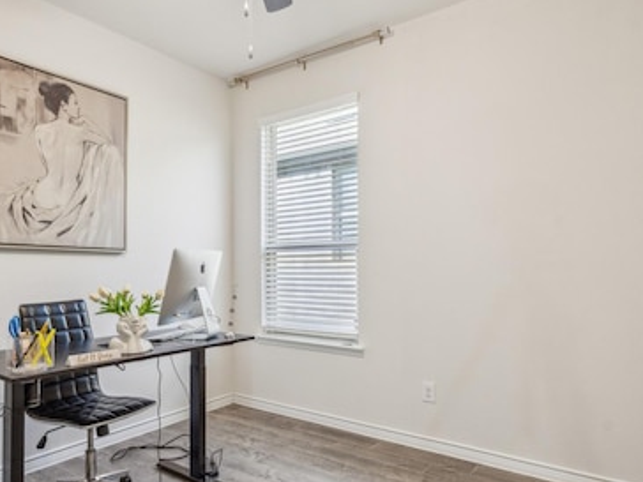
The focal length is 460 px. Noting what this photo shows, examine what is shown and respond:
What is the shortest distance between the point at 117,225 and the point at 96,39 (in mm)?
1206

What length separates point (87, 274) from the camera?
281cm

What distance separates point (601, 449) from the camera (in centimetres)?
252

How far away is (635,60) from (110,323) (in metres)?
3.28

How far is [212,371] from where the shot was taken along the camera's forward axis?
146 inches

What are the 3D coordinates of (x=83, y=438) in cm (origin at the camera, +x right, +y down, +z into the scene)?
(-153, 127, 274)

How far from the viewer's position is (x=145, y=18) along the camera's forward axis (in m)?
2.96

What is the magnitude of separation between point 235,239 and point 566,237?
2396 mm

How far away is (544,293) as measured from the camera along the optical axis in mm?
2702

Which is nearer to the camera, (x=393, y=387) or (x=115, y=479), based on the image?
(x=115, y=479)

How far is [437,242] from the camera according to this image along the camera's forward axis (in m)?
3.03

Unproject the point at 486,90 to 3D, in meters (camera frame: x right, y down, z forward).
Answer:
(0.94, -0.87, 2.93)

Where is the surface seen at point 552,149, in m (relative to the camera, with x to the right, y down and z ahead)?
(1.22, -0.48, 2.73)

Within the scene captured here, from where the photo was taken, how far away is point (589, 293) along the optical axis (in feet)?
8.49

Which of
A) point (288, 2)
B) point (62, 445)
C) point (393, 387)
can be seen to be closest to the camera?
point (288, 2)

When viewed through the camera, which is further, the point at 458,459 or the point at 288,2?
the point at 458,459

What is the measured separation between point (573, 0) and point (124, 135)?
107 inches

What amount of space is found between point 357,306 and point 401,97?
1.43 meters

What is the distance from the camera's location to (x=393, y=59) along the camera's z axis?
10.7 ft

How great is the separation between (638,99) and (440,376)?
179cm

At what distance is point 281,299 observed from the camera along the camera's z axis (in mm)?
3701

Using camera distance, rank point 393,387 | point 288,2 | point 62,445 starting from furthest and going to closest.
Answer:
point 393,387 → point 62,445 → point 288,2

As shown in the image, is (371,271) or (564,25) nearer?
(564,25)
